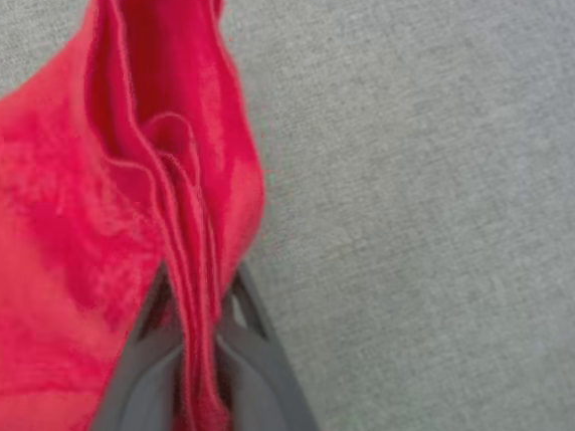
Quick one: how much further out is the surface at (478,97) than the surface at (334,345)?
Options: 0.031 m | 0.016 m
0.031 m
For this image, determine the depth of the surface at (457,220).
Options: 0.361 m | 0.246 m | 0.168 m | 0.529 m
0.168 m
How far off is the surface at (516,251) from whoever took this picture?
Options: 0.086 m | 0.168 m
0.168 m
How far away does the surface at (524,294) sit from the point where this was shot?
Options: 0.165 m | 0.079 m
0.165 m
